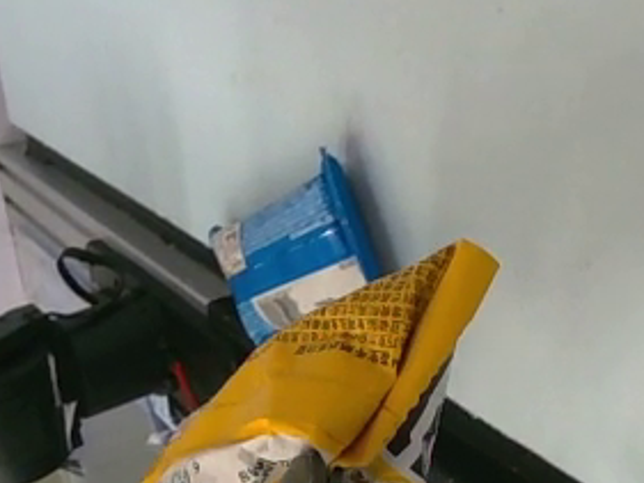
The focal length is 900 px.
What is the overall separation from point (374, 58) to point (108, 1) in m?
0.23

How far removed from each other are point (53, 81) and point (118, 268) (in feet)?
0.46

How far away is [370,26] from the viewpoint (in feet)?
1.07

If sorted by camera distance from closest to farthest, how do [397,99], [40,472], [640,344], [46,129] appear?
[640,344], [397,99], [40,472], [46,129]

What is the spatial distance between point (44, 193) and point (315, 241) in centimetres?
40.1

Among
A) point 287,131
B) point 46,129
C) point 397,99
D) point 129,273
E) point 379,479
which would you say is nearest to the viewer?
point 379,479

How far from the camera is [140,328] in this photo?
0.52 meters

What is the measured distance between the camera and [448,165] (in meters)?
0.31

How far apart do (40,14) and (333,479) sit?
54.5cm

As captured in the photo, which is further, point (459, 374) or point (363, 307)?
point (459, 374)

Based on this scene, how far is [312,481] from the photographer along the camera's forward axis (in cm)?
12.0

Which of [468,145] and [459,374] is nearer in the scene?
[468,145]

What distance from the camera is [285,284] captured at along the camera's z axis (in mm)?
385

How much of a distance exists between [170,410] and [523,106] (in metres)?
0.40

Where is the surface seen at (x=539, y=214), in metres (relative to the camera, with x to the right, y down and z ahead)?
(0.067, -0.008, 0.278)

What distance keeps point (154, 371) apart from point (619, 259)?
1.100 feet

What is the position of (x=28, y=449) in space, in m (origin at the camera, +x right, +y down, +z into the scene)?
(-0.157, 0.111, 0.470)

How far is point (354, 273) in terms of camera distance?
345mm

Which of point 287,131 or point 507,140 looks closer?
point 507,140

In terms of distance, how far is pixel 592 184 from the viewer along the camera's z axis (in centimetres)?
25.9

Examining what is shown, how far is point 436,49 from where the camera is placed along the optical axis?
300 millimetres

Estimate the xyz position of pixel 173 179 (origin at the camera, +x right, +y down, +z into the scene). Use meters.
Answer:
(-0.081, -0.033, 0.501)

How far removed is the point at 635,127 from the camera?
242mm
